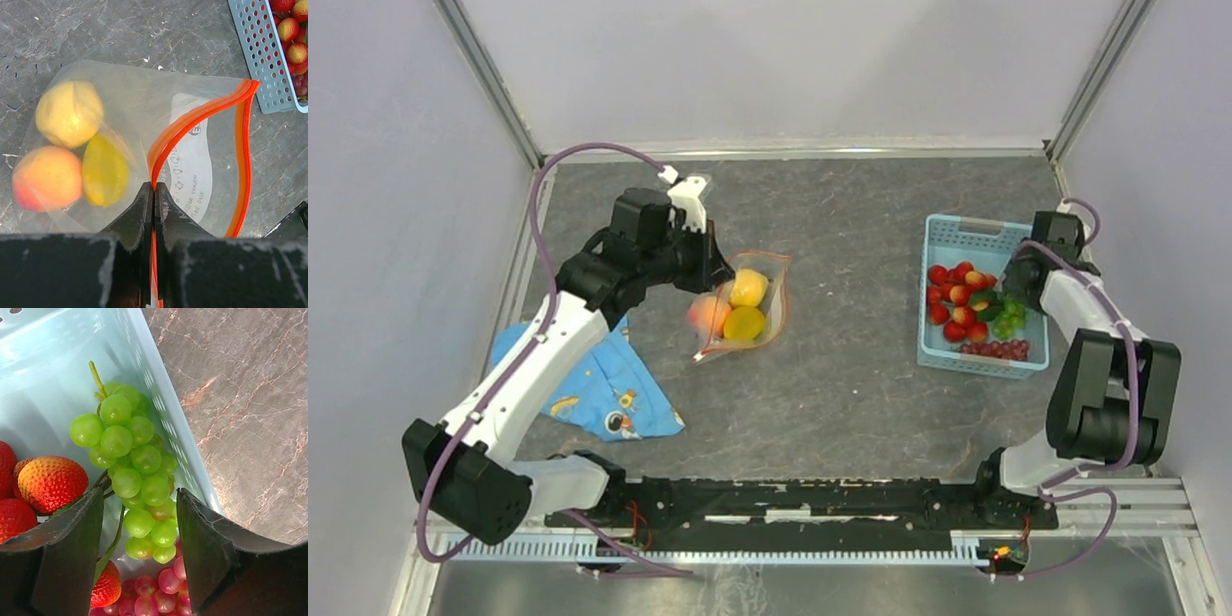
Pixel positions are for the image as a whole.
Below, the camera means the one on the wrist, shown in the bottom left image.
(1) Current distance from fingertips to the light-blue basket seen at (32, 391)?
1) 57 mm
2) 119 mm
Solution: 2)
